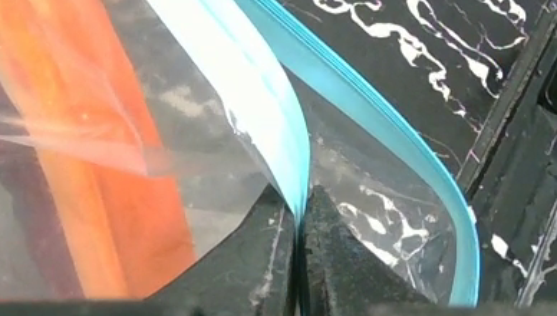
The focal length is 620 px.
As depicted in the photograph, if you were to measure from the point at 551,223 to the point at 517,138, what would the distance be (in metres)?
0.07

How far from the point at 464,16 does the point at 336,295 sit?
1.492 ft

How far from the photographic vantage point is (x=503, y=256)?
43.0cm

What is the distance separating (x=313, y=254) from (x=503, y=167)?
39.1 cm

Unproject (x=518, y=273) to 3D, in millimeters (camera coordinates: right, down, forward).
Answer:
(168, 80, 429)

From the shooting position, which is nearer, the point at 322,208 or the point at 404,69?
the point at 322,208

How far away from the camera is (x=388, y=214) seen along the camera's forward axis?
39.3cm

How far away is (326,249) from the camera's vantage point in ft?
0.33

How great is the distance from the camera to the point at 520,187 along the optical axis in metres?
0.46

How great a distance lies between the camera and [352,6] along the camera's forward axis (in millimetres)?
459

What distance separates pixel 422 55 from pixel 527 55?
103 mm

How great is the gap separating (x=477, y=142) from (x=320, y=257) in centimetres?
38.6

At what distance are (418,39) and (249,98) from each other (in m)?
0.38

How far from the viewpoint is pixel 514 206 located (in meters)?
0.45

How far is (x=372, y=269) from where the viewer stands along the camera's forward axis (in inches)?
3.63

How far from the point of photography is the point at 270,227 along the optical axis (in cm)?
11.2

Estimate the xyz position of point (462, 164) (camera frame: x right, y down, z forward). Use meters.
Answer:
(0.134, 0.004, 0.444)

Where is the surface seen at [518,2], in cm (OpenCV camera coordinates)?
(20.8, -13.5, 52.0)

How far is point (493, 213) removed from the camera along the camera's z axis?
43.9 centimetres
